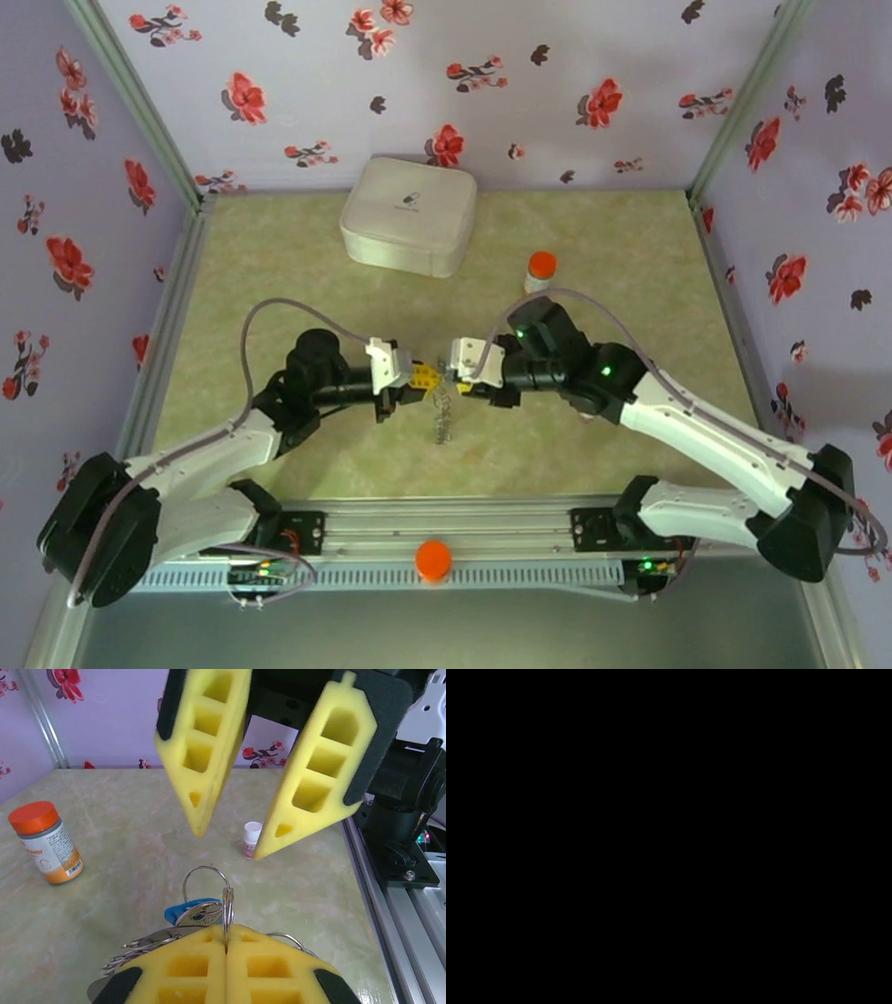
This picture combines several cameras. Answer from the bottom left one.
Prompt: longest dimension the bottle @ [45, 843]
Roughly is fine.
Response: close to 11 centimetres

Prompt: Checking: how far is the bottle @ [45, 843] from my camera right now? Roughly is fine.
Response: Maybe 34 centimetres.

